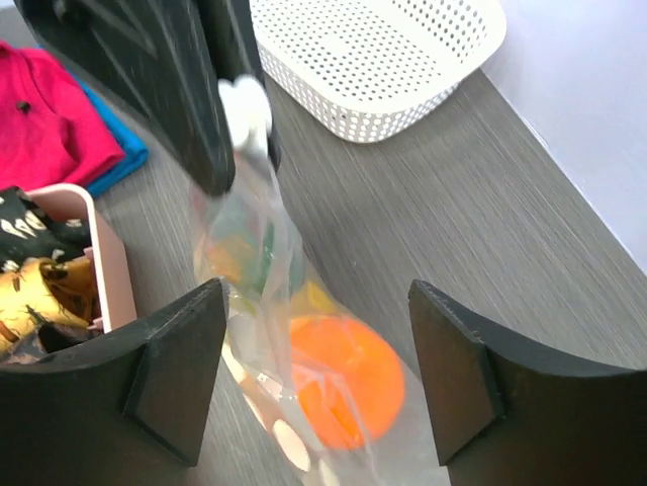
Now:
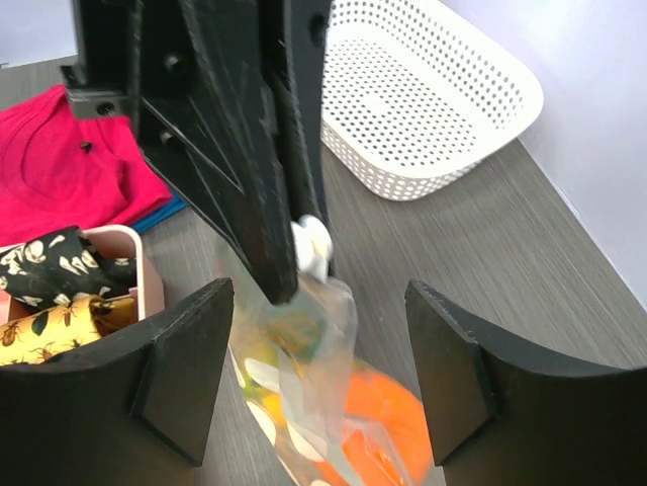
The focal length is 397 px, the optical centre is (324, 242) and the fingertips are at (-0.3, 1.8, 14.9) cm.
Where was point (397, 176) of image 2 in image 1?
[361, 114]
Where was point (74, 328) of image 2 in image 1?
[25, 293]
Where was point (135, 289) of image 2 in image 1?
[90, 249]
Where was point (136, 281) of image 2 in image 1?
[91, 242]
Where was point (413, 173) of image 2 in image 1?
[378, 109]
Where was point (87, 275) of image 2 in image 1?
[35, 239]
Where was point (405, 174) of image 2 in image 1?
[369, 111]
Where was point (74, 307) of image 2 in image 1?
[23, 271]
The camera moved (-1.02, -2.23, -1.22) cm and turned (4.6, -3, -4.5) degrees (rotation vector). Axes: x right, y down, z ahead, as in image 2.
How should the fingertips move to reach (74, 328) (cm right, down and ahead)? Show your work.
Match in image 1: (25, 293)
Lens distortion: small
Corrected for the turn = (25, 293) rotated by (-4.6, 3, 4.5) degrees = (49, 301)
Parallax in y = 301 − 328 = -27 px
Pixels from centre = 301 − 242 = 59 px
Depth = (focal length × move down − pixels from centre × move ahead) / parallax = (397 × (-2.23) − 59 × (-1.22)) / (-27) = (-885.31 − (-71.98)) / (-27) = -813.33 / (-27) = 30.1 cm
Right of the camera ≈ -19.2 cm
Down from the camera ≈ 6.6 cm
Offset = (right, down, depth) − fingertips = (-19.2, 6.6, 30.1) − (-0.3, 1.8, 14.9) = (-18.9, 4.8, 15.2) cm
Would the fingertips close on that exact spot? no
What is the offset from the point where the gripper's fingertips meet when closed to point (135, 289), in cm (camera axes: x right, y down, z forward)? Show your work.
Match in image 1: (90, 249)
Lens distortion: small
Corrected for the turn = (90, 249) rotated by (-4.6, 3, 4.5) degrees = (116, 263)
Parallax in y = 263 − 289 = -26 px
Pixels from centre = 263 − 242 = 21 px
Depth = (focal length × move down − pixels from centre × move ahead) / parallax = (397 × (-2.23) − 21 × (-1.22)) / (-26) = (-885.31 − (-25.62)) / (-26) = -859.69 / (-26) = 33.1 cm
Right of the camera = (x − centre x) × depth / focal length = (135 − 324) × 33.1 / 397 = -15.8 cm
Down from the camera = (y − centre y) × depth / focal length = (289 − 242) × 33.1 / 397 = 3.9 cm
Offset = (right, down, depth) − fingertips = (-15.8, 3.9, 33.1) − (-0.3, 1.8, 14.9) = (-15.5, 2.1, 18.2) cm
Would the fingertips close on that exact spot? no
